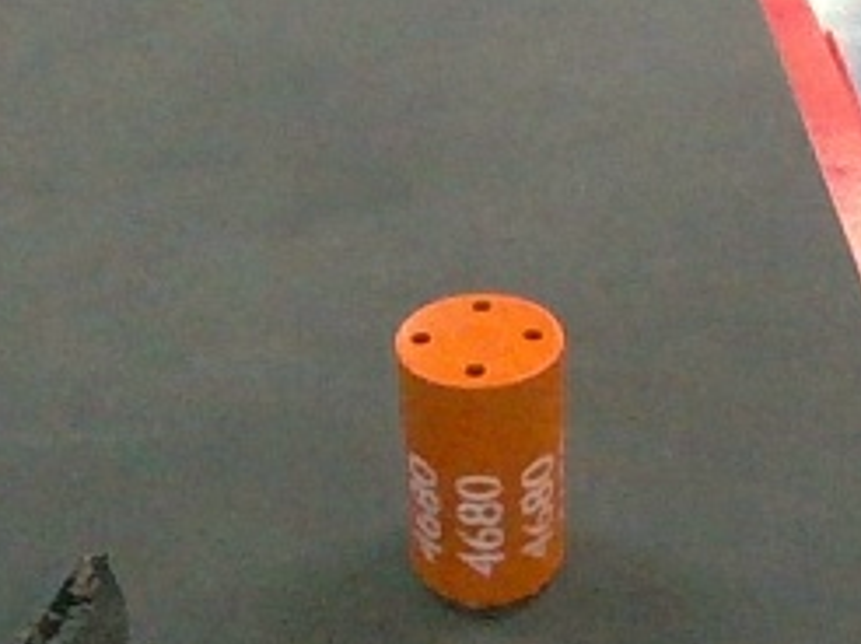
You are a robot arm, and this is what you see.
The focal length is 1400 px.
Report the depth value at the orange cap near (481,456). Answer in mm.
roughly 361 millimeters
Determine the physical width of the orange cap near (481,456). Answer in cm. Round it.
roughly 4 centimeters
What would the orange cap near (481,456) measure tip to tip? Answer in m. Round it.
roughly 0.09 meters
